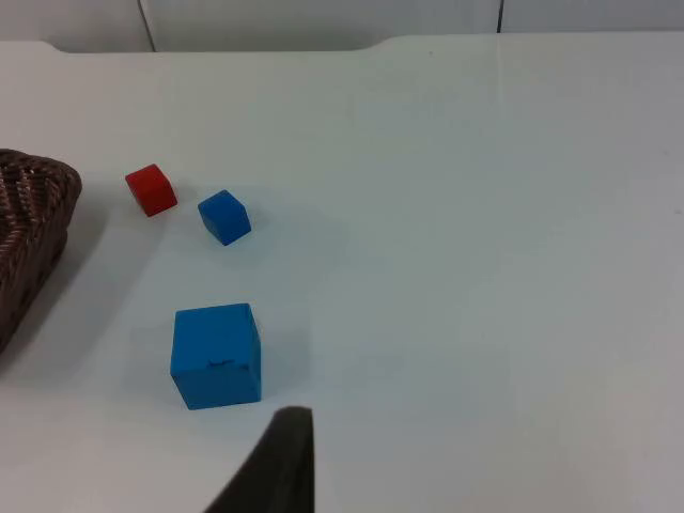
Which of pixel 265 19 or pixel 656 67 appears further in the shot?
pixel 265 19

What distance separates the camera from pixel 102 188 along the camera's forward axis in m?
0.60

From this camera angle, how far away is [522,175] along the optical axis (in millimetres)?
572

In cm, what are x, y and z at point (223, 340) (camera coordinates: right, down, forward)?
(-7.5, 4.2, 41.9)

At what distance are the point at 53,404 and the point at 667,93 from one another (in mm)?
604

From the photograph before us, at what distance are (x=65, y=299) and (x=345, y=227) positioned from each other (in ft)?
0.75

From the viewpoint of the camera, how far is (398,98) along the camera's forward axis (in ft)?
2.17

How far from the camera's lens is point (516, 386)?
1.436 ft

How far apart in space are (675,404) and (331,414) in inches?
8.70

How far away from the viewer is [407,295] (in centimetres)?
49.4

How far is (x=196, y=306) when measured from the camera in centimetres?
50.2

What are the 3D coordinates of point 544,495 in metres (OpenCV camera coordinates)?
(0.121, 0.131, 0.389)

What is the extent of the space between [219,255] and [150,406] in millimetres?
140

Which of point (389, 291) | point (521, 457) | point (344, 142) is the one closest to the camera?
point (521, 457)

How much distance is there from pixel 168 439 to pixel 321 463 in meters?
0.10

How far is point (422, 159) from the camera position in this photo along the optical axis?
59.6 centimetres

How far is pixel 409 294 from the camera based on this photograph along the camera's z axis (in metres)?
0.49

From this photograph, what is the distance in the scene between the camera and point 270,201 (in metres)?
0.57

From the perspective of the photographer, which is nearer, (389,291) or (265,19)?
(389,291)

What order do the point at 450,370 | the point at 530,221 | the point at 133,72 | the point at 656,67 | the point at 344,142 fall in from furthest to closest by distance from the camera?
the point at 133,72, the point at 656,67, the point at 344,142, the point at 530,221, the point at 450,370

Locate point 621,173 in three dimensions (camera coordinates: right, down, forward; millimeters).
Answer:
(242, -87, 566)

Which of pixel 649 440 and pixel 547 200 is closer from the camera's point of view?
pixel 649 440

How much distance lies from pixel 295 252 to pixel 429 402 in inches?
6.73
